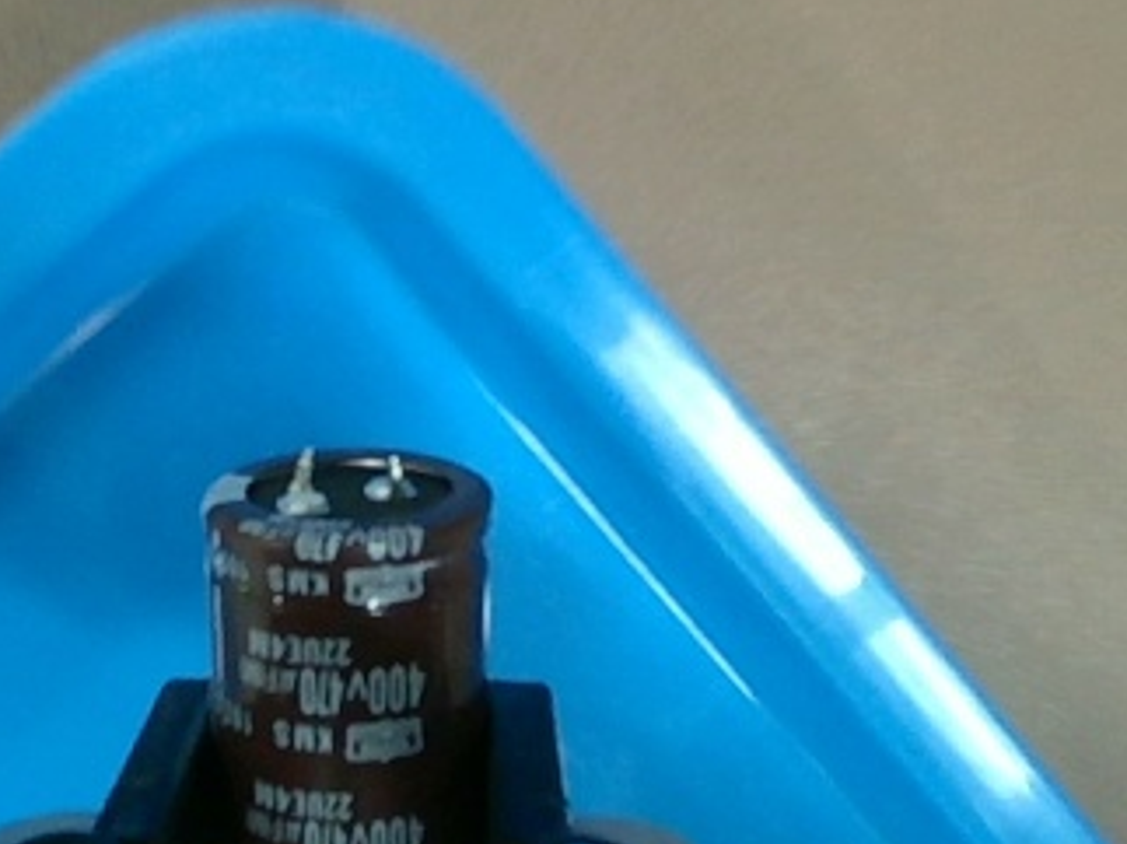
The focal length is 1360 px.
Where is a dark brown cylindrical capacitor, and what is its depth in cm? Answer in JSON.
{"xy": [348, 649], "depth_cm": 13.4}
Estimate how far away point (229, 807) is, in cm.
14.4
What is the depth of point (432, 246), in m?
0.172
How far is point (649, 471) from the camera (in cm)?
17.2
